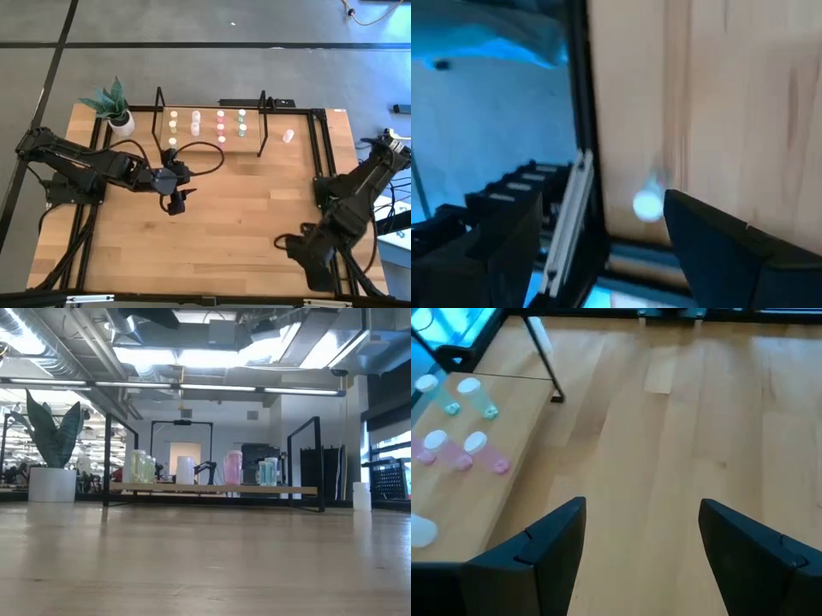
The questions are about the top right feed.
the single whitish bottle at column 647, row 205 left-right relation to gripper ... Right
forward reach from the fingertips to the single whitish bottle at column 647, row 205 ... 12 cm
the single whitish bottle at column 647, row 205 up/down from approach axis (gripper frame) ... 8 cm down
